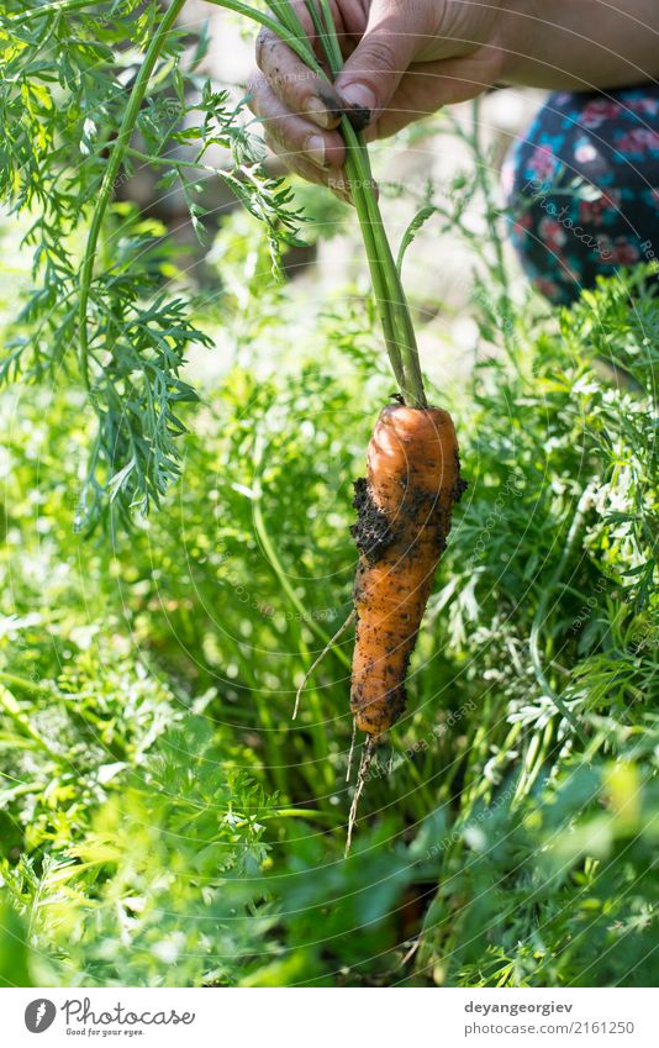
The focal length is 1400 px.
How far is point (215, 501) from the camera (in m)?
0.725
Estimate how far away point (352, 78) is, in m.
0.565
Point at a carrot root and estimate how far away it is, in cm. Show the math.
Pixel: (397, 552)
Opposite edges: (370, 735), (420, 409)
Span in pixels = √((420 - 370)² + (735 - 409)²) = 330 px
Actual span ≈ 14.0 cm
Distance = focal length · actual span / span in pixels = 1400 · 14.0 / 330 = 59.4 cm
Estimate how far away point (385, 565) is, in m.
0.596
